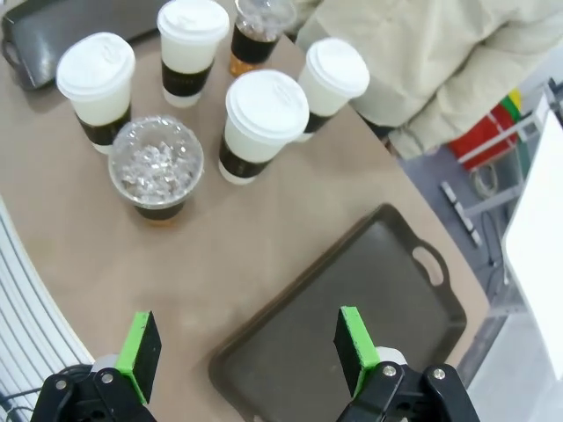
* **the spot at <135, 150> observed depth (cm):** 26.2
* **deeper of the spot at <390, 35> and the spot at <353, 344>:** spot at <390, 35>
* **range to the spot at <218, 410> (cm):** 36.3
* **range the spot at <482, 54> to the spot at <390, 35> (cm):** 17.9
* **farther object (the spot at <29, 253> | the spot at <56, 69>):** spot at <56, 69>
